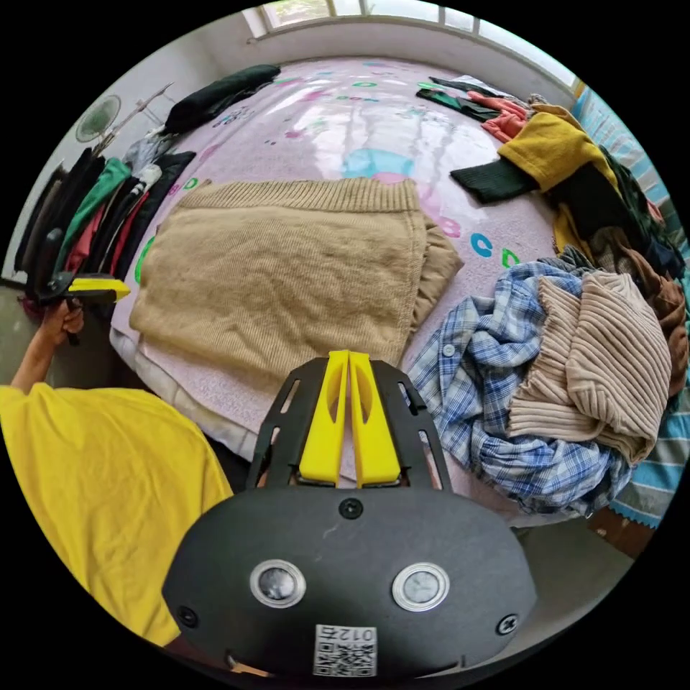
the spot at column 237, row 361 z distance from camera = 29.7cm
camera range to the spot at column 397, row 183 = 30.2cm
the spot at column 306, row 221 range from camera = 28.9cm
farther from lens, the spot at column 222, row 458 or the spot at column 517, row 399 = the spot at column 222, row 458
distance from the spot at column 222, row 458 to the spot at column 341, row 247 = 43.9cm
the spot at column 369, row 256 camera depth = 27.4cm
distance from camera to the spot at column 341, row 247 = 27.8cm
